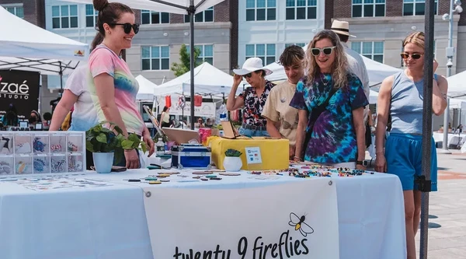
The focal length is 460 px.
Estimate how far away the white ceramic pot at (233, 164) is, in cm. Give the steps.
Opposite edges: (223, 164), (242, 164)
Actual size ≈ 10.3 cm
Size in the image = 242 - 223 = 19 px
Distance from the camera = focal length × actual size / size in the image = 460 × 10.3 / 19 = 249.4 cm
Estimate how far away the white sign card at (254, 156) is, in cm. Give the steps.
Opposite edges: (253, 146), (253, 163)
Actual size ≈ 9.5 cm
Size in the image = 163 - 146 = 17 px
Distance from the camera = focal length × actual size / size in the image = 460 × 9.5 / 17 = 257.1 cm
